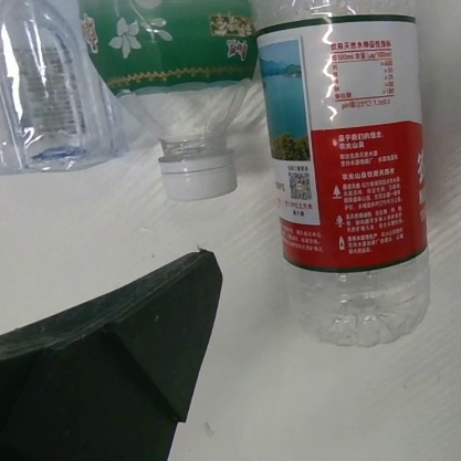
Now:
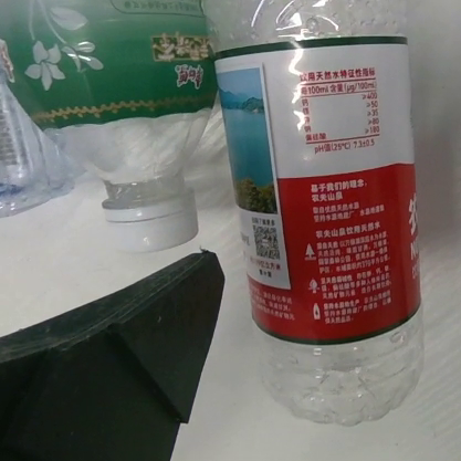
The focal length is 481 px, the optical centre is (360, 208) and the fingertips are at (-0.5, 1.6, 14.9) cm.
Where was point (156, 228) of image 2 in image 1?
[202, 179]
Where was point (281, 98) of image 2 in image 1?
[315, 64]
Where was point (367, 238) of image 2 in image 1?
[384, 181]
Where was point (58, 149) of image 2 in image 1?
[123, 114]
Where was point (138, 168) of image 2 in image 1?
[192, 127]
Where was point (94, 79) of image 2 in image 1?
[164, 48]
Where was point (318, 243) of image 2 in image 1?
[344, 184]
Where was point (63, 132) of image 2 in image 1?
[135, 93]
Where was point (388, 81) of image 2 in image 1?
[401, 52]
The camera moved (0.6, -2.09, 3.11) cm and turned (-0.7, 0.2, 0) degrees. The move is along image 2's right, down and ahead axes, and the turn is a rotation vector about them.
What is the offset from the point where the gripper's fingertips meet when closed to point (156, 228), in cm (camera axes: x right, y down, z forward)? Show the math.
Match in image 1: (202, 179)
Lens distortion: small
Corrected for the turn = (202, 179) rotated by (0.7, -0.2, 0) degrees = (200, 173)
Parallax in y = 173 - 228 = -55 px
Pixels from centre = 173 - 208 = -35 px
Depth = (focal length × move down - pixels from centre × move ahead) / parallax = (481 × (-2.09) - (-35) × 3.11) / (-55) = (-1005.29 - (-108.85)) / (-55) = -896.44 / (-55) = 16.3 cm
Right of the camera = (x - centre x) × depth / focal length = (156 - 360) × 16.3 / 481 = -6.9 cm
Down from the camera = (y - centre y) × depth / focal length = (228 - 208) × 16.3 / 481 = 0.7 cm
Offset = (right, down, depth) - fingertips = (-6.9, 0.7, 16.3) - (-0.5, 1.6, 14.9) = (-6.4, -0.9, 1.4) cm
Would closing now pinch that exact spot? no
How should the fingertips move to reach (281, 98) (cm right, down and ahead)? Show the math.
Match in image 1: (315, 64)
Lens distortion: small
Corrected for the turn = (315, 64) rotated by (0.7, -0.2, 0) degrees = (313, 58)
Parallax in y = 58 - 98 = -40 px
Pixels from centre = 58 - 208 = -150 px
Depth = (focal length × move down - pixels from centre × move ahead) / parallax = (481 × (-2.09) - (-150) × 3.11) / (-40) = (-1005.29 - (-466.5)) / (-40) = -538.79 / (-40) = 13.5 cm
Right of the camera = (x - centre x) × depth / focal length = (281 - 360) × 13.5 / 481 = -2.2 cm
Down from the camera = (y - centre y) × depth / focal length = (98 - 208) × 13.5 / 481 = -3.1 cm
Offset = (right, down, depth) - fingertips = (-2.2, -3.1, 13.5) - (-0.5, 1.6, 14.9) = (-1.7, -4.7, -1.4) cm
Would closing now pinch that exact spot? no
